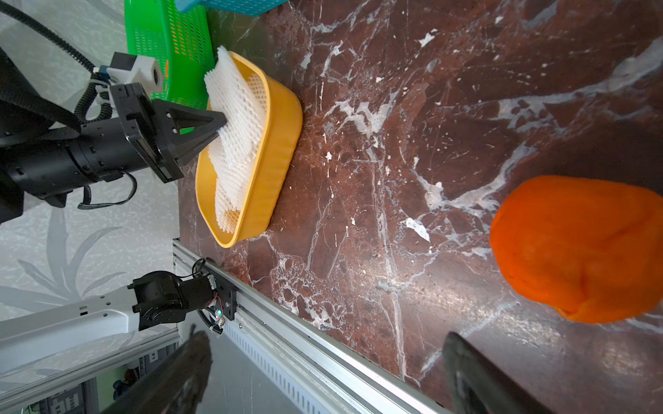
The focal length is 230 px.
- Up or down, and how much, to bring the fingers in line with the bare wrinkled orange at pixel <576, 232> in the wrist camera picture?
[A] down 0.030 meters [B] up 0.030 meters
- [B] up 0.030 meters
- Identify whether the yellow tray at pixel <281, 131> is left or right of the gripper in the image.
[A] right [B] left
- [B] left
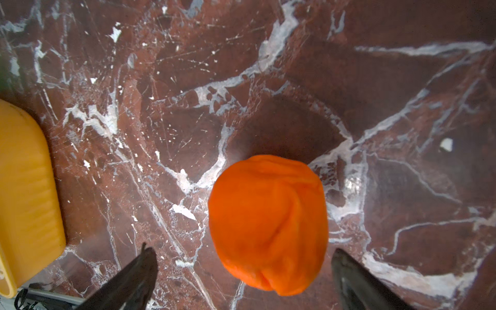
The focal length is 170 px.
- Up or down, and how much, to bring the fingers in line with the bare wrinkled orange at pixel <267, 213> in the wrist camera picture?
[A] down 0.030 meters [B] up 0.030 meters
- [B] up 0.030 meters
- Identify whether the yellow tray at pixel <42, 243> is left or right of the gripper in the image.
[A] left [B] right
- [A] left
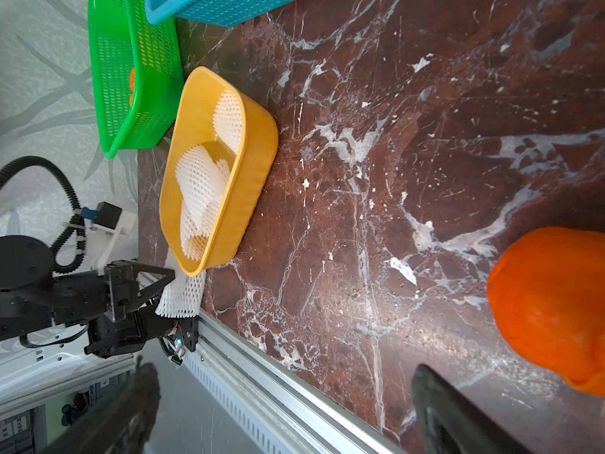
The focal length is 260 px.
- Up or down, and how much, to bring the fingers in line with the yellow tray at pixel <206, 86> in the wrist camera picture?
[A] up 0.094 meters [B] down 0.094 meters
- [A] up 0.094 meters
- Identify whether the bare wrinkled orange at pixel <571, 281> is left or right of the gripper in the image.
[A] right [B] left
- [A] right
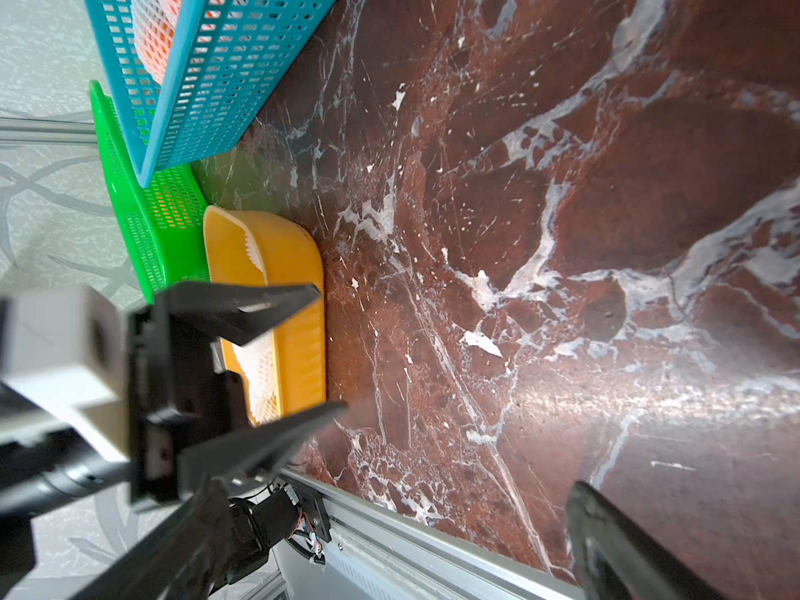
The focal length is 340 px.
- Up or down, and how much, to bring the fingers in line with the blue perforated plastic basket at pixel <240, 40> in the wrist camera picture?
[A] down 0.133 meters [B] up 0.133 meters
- [B] up 0.133 meters
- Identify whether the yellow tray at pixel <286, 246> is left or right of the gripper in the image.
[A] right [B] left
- [B] left
